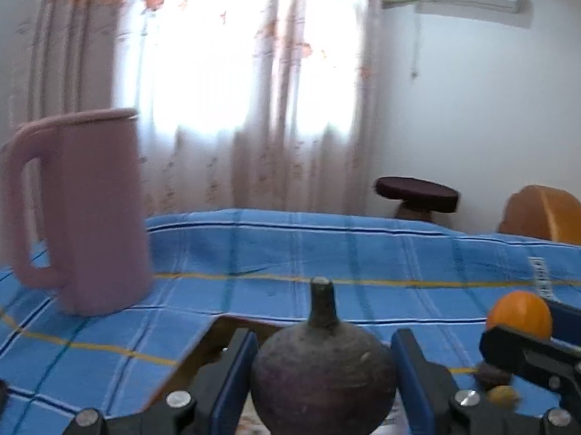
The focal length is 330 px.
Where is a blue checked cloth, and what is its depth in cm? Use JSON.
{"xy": [333, 262], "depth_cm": 42.1}
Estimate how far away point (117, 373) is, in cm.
21.8
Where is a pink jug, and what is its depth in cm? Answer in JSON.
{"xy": [78, 209], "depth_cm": 25.1}
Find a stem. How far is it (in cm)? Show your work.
Pixel: (322, 303)
Opposite edges: (323, 327), (325, 277)
Apparent size = sqrt((325 - 323)^2 + (327 - 277)^2) = 50 px
Actual size: about 1.6 cm
Distance from the camera = focal length * actual size / apparent size = 330 * 1.6 / 50 = 10.6 cm
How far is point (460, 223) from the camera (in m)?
2.457
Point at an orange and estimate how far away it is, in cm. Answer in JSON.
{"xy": [519, 313], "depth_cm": 12.4}
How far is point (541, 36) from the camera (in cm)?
167.5
